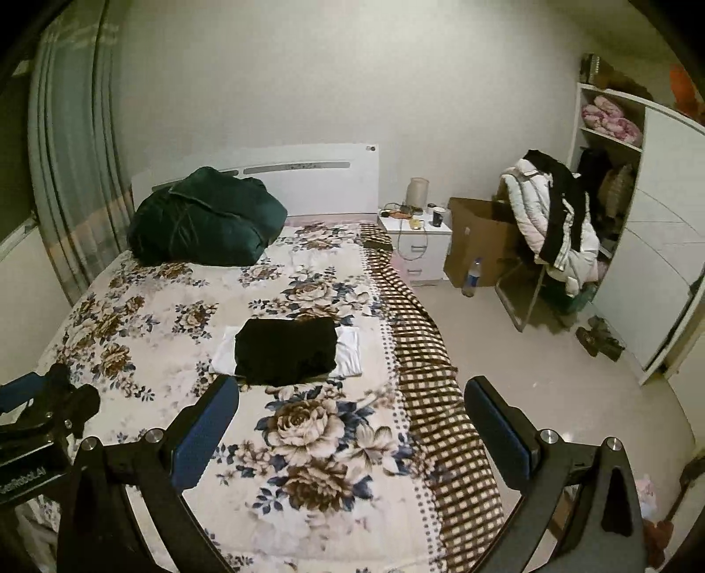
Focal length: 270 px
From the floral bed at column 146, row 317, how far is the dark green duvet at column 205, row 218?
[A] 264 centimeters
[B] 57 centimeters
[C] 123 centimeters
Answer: [B]
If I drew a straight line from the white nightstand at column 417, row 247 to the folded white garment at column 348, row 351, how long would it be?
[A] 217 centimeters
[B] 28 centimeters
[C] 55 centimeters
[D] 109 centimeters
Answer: [D]
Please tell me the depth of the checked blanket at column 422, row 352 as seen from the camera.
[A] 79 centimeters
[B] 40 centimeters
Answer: [A]
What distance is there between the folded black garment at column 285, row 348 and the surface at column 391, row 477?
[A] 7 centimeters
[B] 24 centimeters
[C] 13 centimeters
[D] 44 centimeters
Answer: [D]
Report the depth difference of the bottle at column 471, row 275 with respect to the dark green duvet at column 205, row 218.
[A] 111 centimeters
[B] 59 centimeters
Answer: [B]
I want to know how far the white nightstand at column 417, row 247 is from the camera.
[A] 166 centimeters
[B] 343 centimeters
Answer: [A]
